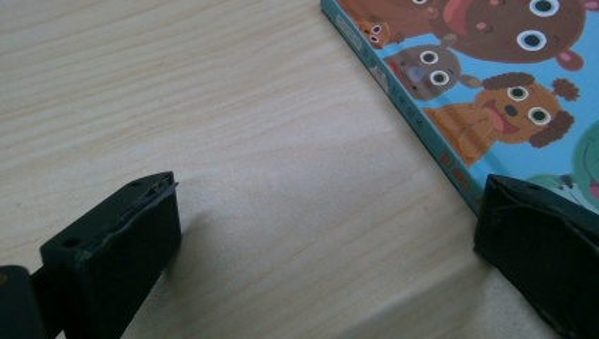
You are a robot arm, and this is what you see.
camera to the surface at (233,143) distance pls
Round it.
0.11 metres
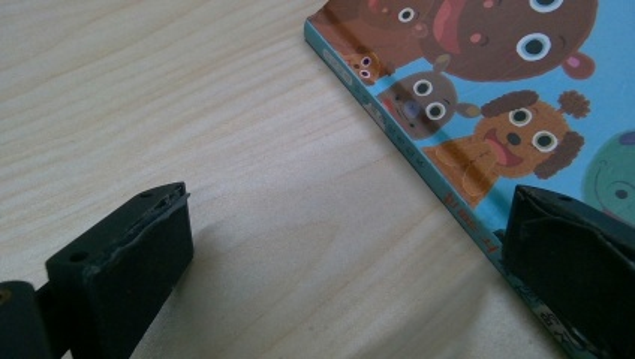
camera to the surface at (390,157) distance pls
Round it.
0.12 metres
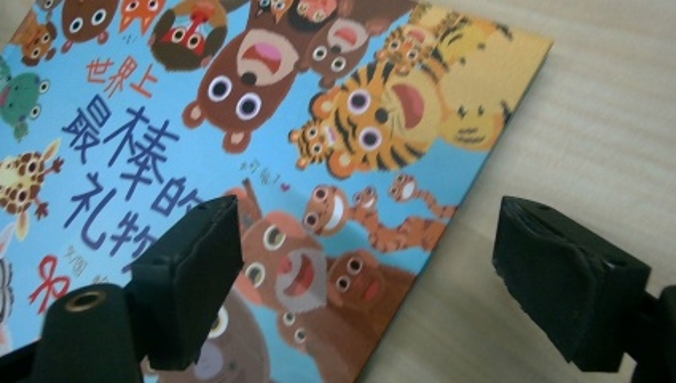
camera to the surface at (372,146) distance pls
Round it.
0.12 metres
